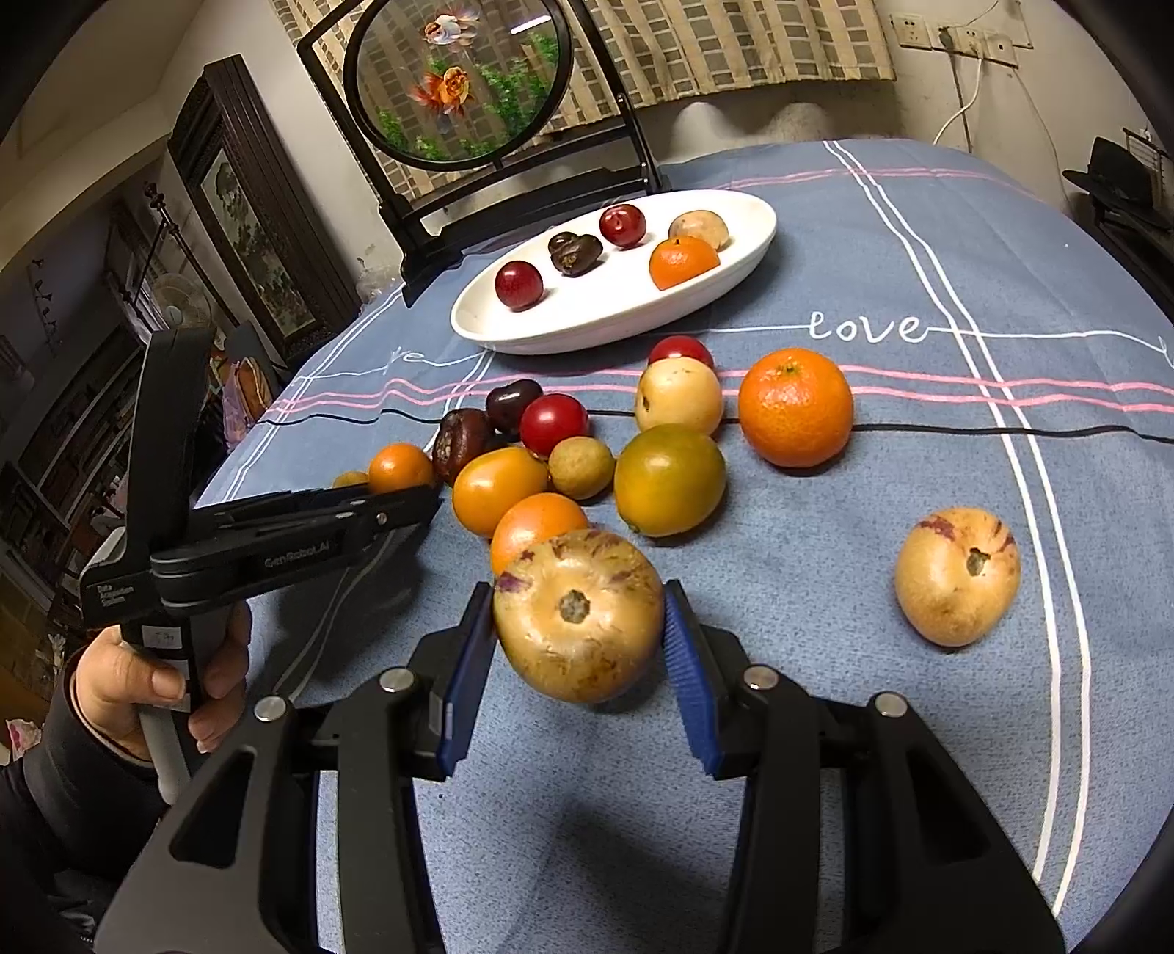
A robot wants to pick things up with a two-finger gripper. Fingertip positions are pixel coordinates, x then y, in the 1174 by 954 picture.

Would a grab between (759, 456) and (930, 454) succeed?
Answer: No

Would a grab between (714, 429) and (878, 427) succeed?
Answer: Yes

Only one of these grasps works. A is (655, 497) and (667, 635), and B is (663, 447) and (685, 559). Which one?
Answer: B

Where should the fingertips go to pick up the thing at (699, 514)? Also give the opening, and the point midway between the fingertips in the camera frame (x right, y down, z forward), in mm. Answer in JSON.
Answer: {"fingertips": [[664, 596], [690, 421]], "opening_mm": 78, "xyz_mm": [36, 6, 159]}

